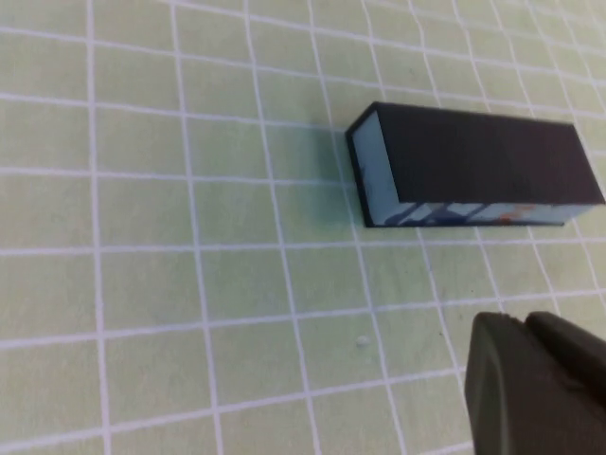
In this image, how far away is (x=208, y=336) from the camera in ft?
0.96

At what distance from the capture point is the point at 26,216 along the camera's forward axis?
0.28 meters

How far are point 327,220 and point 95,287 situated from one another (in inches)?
5.54

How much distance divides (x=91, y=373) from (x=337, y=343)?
12.6cm

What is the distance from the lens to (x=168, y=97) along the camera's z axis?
13.71 inches

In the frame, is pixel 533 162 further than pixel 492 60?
No

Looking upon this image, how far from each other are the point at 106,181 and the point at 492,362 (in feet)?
0.84

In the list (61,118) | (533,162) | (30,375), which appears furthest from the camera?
(533,162)

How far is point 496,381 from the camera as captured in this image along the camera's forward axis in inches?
3.72

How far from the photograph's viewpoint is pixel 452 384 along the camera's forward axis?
1.087 ft

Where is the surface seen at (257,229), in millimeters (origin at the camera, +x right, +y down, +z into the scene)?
(-25, -3, 333)

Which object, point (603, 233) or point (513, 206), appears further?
point (603, 233)

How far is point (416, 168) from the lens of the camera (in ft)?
1.10

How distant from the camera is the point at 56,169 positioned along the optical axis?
0.30 metres

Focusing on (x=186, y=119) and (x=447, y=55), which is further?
(x=447, y=55)

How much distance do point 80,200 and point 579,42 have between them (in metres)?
0.50

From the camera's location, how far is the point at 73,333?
0.27 metres

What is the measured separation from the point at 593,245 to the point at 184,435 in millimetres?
337

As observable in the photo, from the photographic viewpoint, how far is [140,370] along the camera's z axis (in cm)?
27.3

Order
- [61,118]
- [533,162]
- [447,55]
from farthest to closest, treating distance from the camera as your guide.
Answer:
[447,55], [533,162], [61,118]

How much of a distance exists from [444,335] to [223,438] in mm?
146

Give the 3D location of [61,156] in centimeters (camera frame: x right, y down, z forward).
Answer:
(-12.6, -4.1, 30.4)

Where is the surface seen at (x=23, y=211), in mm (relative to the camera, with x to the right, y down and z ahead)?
(-136, -12, 284)
